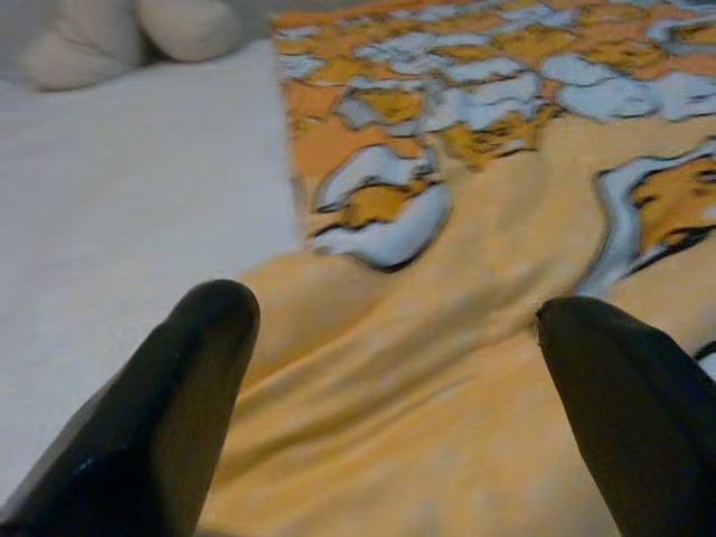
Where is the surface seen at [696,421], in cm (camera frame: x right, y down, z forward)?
(4.4, 2.0, 6.0)

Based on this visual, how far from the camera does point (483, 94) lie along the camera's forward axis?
23.13 inches

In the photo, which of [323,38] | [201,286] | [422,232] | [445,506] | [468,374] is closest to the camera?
[201,286]

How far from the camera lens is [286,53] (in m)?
0.905

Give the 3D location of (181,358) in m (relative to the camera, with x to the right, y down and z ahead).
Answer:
(-0.028, 0.014, 0.069)

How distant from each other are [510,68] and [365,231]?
0.443 metres

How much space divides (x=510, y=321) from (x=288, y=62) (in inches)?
29.63

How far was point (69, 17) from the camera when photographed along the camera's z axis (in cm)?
93.1

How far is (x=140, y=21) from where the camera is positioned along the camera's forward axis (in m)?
0.977

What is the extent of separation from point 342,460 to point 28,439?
0.662 feet

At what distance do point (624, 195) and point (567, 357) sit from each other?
12.50 inches

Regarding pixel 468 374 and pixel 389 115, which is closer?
pixel 468 374

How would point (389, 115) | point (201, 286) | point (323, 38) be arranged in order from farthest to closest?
point (323, 38)
point (389, 115)
point (201, 286)

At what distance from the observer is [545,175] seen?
40.0 centimetres

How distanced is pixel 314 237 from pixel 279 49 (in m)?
0.715

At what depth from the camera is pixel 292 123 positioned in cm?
60.3

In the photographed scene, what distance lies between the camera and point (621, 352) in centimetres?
7.4

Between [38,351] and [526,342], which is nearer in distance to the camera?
[526,342]

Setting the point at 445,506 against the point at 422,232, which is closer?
the point at 445,506

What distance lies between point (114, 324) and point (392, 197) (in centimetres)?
24.9

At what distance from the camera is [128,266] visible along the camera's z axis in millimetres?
408

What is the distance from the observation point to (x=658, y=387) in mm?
66

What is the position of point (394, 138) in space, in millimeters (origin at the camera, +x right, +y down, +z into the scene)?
(35, -145, 507)
